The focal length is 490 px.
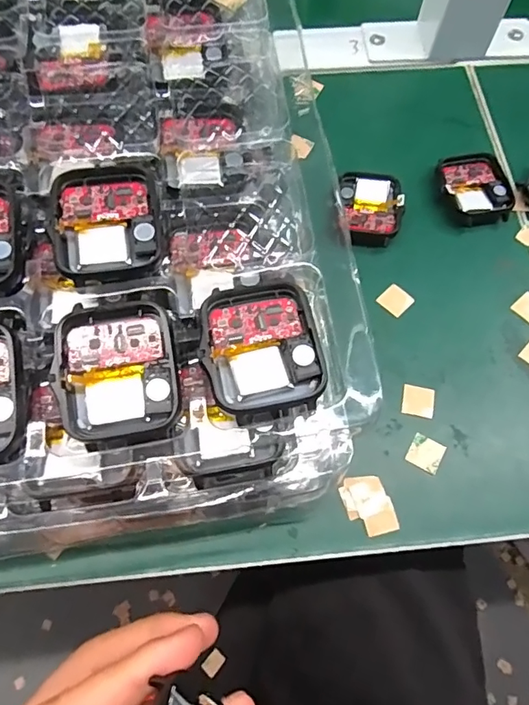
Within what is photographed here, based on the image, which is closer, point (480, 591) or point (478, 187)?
point (478, 187)

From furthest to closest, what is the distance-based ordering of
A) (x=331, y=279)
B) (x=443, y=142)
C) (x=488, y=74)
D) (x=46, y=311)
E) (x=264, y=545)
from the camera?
(x=488, y=74) > (x=443, y=142) > (x=331, y=279) > (x=264, y=545) > (x=46, y=311)

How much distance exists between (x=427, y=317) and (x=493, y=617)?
32.95 inches

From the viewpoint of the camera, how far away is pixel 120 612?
847 mm

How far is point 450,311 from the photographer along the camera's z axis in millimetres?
263

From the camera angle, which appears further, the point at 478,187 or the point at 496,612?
the point at 496,612

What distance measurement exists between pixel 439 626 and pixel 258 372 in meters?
0.22

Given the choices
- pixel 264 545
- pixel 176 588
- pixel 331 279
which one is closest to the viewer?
pixel 264 545

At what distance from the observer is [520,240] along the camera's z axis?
0.28 m

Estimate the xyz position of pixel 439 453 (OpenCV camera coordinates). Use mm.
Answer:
(84, 49, 234)

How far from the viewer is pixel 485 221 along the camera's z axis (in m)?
0.28

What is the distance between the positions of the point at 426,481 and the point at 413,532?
2.5 centimetres

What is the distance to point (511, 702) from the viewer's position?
2.702ft

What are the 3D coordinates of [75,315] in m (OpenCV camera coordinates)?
(-0.062, -0.012, 0.161)

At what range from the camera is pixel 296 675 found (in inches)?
11.66

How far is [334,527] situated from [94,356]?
133mm

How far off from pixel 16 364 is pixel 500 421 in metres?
0.22

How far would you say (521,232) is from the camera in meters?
0.28

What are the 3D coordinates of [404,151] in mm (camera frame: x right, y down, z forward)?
(86, -124, 301)

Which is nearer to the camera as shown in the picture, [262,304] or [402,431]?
[262,304]

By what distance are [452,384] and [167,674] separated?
0.18 metres

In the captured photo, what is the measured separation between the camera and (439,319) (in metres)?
0.26

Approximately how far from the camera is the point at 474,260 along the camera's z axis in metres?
0.28
